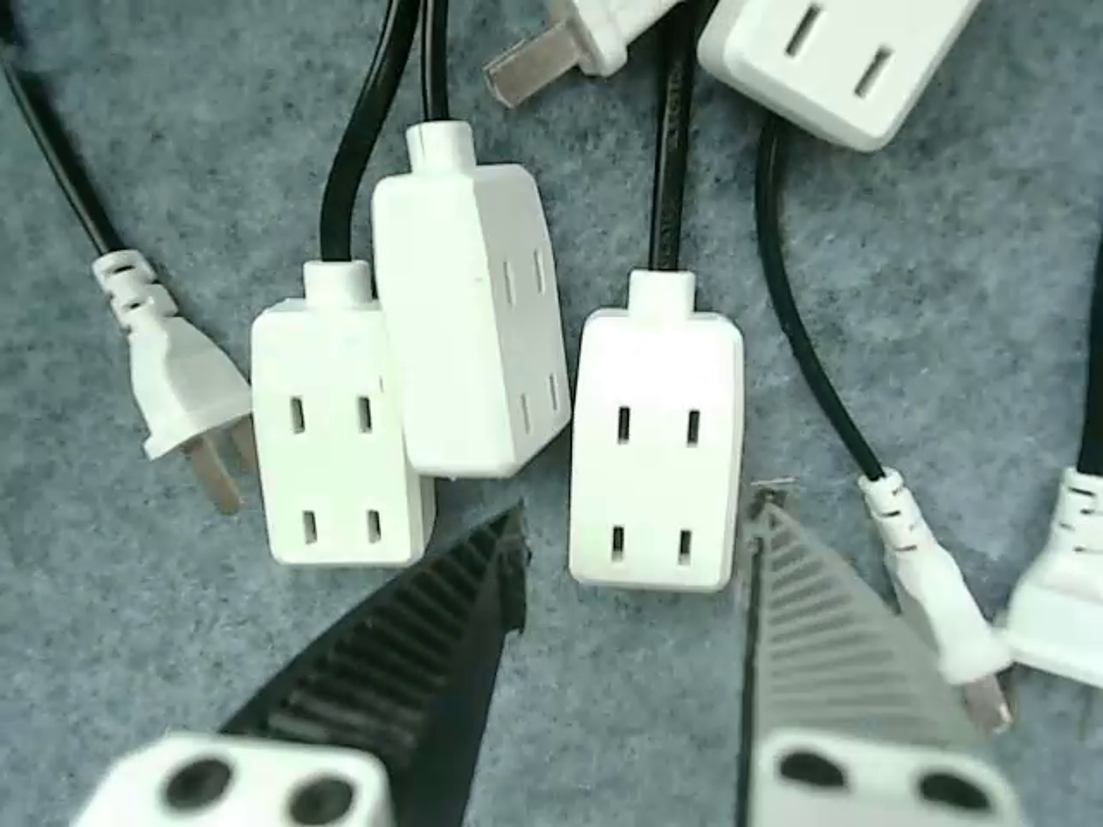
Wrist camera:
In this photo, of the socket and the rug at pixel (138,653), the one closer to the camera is the socket.
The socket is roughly 2.9 centimetres across.
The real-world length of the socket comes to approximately 5.6 centimetres.
